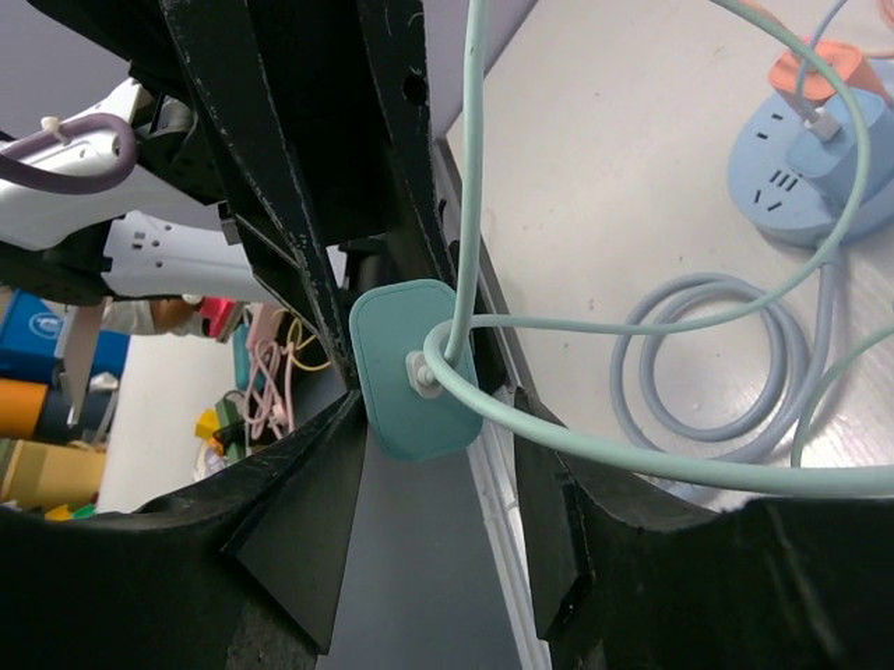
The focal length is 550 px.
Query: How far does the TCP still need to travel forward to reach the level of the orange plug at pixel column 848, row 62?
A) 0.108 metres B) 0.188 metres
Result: B
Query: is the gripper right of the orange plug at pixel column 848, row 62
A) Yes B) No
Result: B
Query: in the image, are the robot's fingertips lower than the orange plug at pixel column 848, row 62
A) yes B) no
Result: A
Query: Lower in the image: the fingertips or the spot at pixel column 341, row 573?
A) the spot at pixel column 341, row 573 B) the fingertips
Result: A
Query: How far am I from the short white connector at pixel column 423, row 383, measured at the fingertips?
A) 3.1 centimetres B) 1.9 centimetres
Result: B
